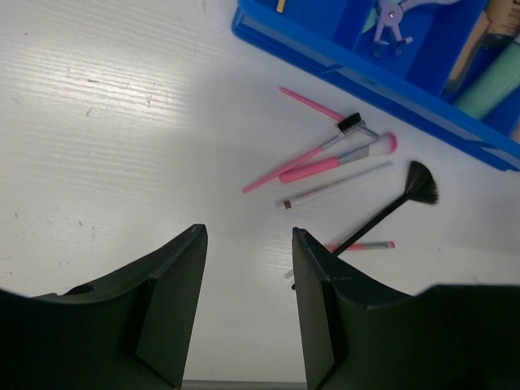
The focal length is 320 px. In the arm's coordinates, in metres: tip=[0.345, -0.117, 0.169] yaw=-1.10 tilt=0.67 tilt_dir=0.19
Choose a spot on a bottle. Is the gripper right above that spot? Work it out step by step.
Bottle: pixel (499, 80)
Spot straight below the gripper: (218, 176)
Error right in the picture ≈ 0.238 m
Error up in the picture ≈ 0.086 m
Picture right, in the arm's axes = (cos(yaw), sin(yaw)) = (cos(-1.10), sin(-1.10)) = (0.454, -0.891)
Picture up, in the arm's axes = (-sin(yaw), cos(yaw)) = (0.891, 0.454)
Move = error right × picture right + error up × picture up = 0.238 × (0.454, -0.891) + 0.086 × (0.891, 0.454) = (0.185, -0.173) m
Target = tip + move = (0.345, -0.117) + (0.185, -0.173) = (0.530, -0.290) m
Distance to move = √(0.185² + (-0.173)²) = 0.253 m
Lined up (within 0.02 m)? 0.253 ≥ 0.02, so no
